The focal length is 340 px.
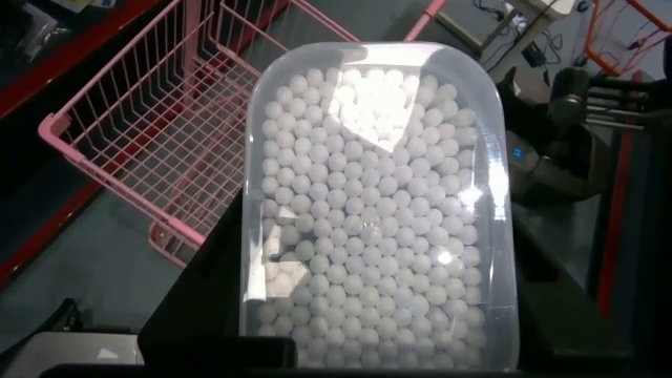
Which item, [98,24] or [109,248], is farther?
[109,248]

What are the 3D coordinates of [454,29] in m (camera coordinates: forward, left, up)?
(1.784, -0.651, 0.851)

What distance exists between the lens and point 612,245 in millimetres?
1590

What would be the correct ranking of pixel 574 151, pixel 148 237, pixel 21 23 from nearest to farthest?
pixel 21 23 → pixel 148 237 → pixel 574 151

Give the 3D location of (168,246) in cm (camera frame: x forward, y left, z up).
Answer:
(106.8, 50.3, -17.0)

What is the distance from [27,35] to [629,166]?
244.7 centimetres

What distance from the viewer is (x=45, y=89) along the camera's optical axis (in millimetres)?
753

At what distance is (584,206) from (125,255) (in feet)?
6.543

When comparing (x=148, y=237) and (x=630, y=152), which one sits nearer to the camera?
(x=148, y=237)

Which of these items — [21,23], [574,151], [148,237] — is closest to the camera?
[21,23]

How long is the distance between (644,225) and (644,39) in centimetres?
156.3

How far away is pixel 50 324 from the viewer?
90.9 cm

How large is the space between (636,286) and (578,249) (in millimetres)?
246

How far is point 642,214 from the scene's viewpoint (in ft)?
5.165

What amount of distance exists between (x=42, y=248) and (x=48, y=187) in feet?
0.603

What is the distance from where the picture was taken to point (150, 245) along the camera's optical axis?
112.7cm

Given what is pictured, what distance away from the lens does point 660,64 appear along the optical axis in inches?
90.24

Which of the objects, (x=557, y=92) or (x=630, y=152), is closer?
(x=557, y=92)

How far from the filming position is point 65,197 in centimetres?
101.7

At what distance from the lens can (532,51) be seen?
77.76 inches

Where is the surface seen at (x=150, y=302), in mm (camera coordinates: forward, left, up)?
(1085, 568, -352)

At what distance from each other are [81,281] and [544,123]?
1.840 meters

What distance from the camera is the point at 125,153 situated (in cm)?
112.2
